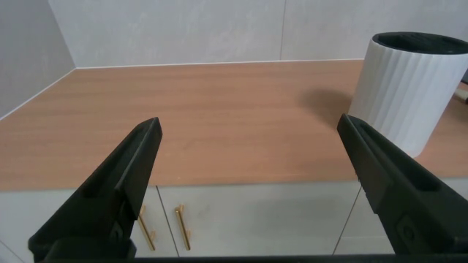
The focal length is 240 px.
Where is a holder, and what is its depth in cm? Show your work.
Pixel: (410, 88)
Endpoints: (365, 59), (448, 104)
Apparent size = sqrt((448 - 365)^2 + (104 - 59)^2) = 94 px
Real size: about 15.0 cm
Distance from the camera = focal length * real size / apparent size = 240 * 15.0 / 94 = 38.3 cm
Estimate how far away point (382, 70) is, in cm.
39.2
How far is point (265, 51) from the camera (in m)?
0.88
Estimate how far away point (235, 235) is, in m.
0.54
